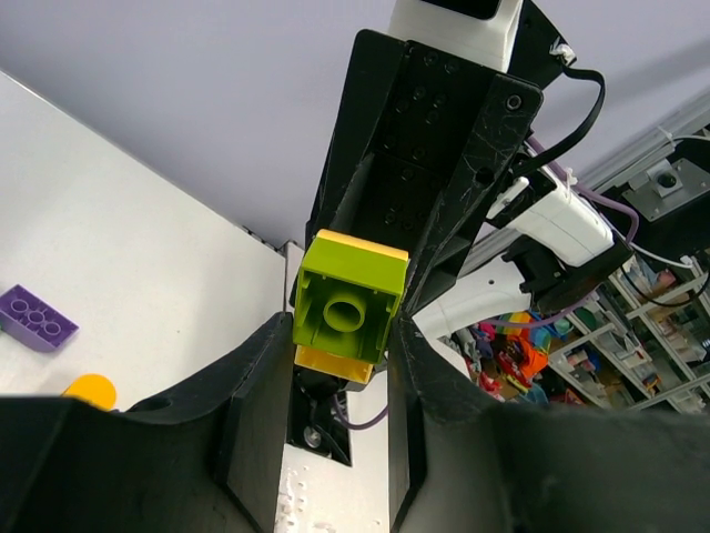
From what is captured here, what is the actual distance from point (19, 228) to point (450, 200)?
1.499 ft

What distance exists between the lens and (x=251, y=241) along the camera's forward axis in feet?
2.381

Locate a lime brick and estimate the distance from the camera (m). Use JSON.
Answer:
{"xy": [350, 309], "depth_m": 0.142}

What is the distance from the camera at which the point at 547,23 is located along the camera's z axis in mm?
234

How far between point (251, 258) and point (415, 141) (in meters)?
0.531

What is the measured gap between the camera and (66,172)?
518 mm

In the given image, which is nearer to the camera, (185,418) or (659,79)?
(185,418)

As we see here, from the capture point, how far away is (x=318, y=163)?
2.379ft

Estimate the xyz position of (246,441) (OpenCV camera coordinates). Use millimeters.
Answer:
(-20, 33, 84)

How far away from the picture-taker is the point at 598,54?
0.623m

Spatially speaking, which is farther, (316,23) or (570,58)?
(316,23)

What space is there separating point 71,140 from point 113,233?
148 mm

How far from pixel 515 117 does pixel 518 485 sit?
172mm

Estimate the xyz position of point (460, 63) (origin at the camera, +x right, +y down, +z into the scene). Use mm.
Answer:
(48, -91, 187)

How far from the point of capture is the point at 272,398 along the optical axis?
10.8 centimetres

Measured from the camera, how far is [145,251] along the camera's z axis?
0.543m

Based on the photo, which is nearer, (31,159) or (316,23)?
(31,159)

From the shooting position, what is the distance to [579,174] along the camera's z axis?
2.518 ft
